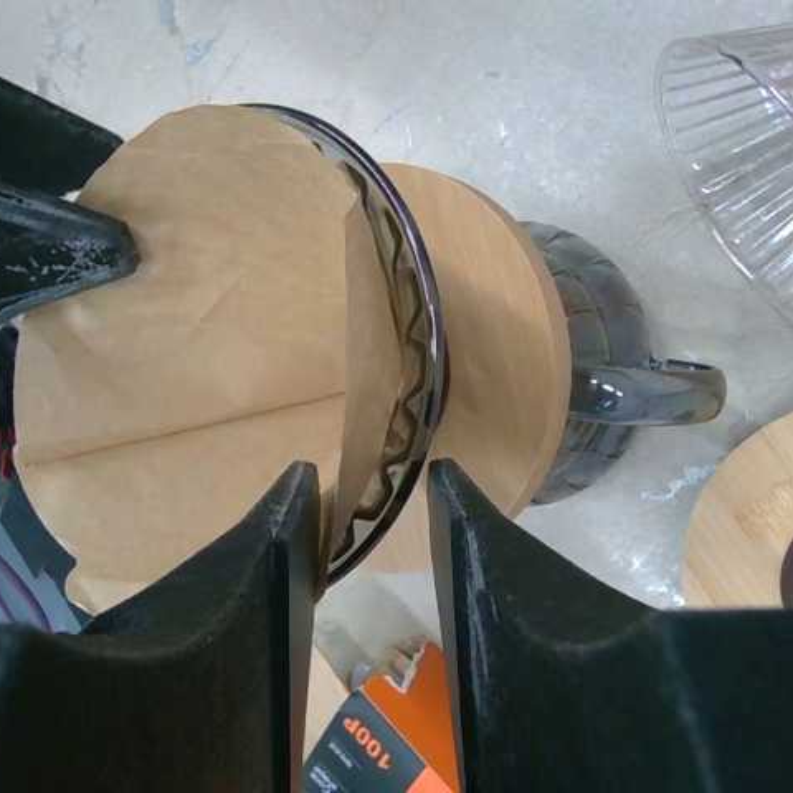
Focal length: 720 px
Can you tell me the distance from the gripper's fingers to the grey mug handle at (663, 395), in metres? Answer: 0.097 m.
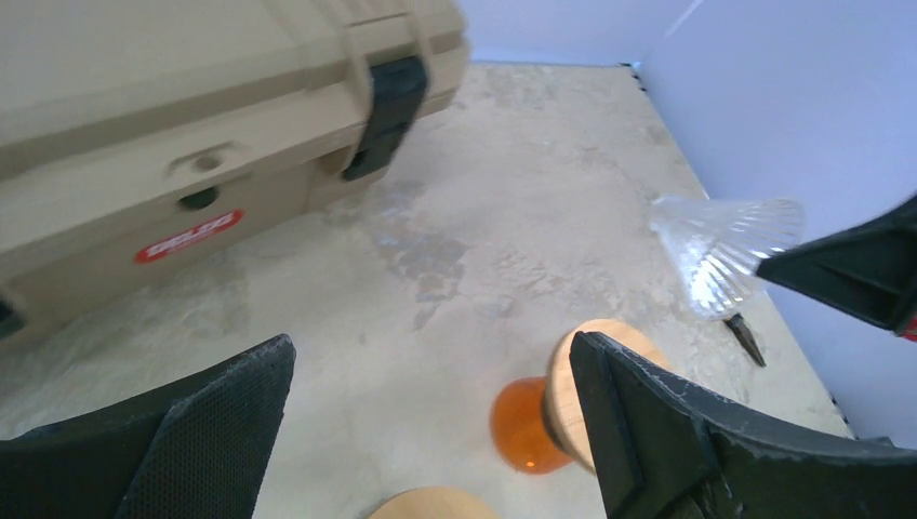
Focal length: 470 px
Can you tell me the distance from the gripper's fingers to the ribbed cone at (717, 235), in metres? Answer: 0.271 m.
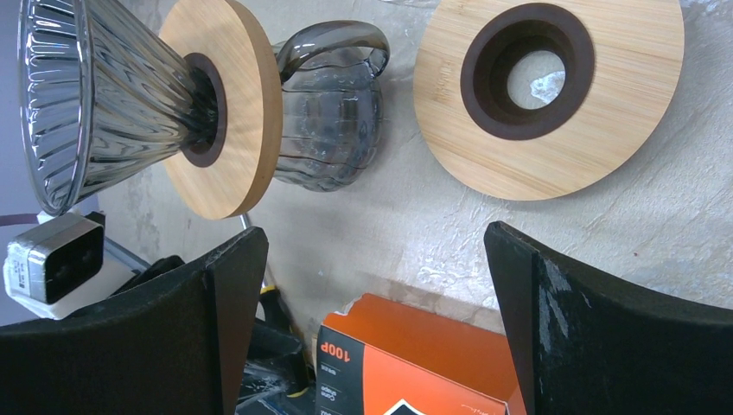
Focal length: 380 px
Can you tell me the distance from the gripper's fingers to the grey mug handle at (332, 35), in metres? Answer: 0.120 m.
